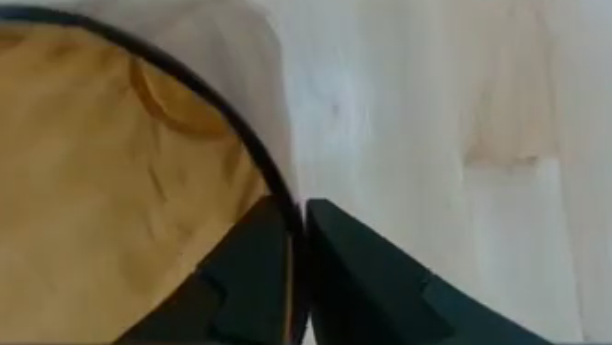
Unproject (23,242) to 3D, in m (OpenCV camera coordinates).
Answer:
(-0.063, 0.016, 0.128)

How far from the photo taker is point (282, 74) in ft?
0.842

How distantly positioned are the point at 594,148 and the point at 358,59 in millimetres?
113

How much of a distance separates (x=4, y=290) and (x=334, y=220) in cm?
7.5

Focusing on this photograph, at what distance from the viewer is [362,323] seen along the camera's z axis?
0.072 metres

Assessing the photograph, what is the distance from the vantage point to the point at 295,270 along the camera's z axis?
0.317ft

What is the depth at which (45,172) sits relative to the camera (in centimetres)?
13.2

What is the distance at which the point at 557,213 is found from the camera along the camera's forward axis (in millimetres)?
280

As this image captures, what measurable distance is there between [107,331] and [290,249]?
0.058m

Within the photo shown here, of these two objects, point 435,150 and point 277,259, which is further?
point 435,150

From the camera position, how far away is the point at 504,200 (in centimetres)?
27.6

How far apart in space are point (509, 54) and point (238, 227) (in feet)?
0.701

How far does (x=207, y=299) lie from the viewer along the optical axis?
2.68 inches

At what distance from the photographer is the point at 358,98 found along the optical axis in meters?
0.263

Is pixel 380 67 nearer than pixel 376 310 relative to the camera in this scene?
No

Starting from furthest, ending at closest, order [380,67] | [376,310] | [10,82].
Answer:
[380,67], [10,82], [376,310]

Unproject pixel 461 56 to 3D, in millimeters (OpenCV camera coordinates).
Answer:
(68, -52, 268)

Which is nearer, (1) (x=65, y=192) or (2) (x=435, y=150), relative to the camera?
(1) (x=65, y=192)

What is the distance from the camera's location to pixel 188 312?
6.5 centimetres

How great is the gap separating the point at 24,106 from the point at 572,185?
9.34 inches

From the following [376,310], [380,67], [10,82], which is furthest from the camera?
[380,67]

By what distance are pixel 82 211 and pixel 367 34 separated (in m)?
0.163

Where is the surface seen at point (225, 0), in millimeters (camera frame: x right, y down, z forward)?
(-35, -74, 251)
